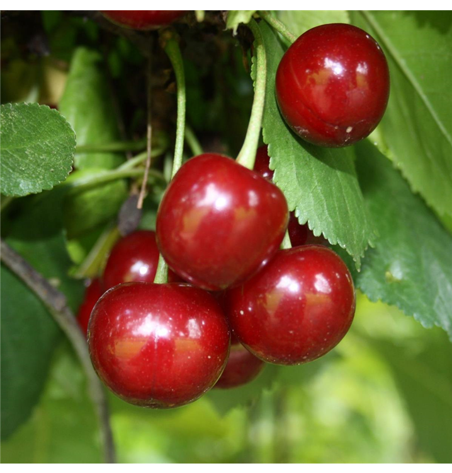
A straight line from the green leaf located at column 314, row 173 to the cluster of cherries located at column 237, row 246 would be 1.1 in long.
The breadth of the red cherry located at column 158, row 343 is about 0.9 in.
The direct distance between the green twig located at column 257, row 101 and the green stem located at column 180, row 123 works out to 0.6 in.
Given the cluster of cherries located at column 237, row 246 and the green leaf located at column 314, row 173, the farther one from the lens is the green leaf.
In real life, the green stem located at column 180, row 123 is about 1.6 in long.
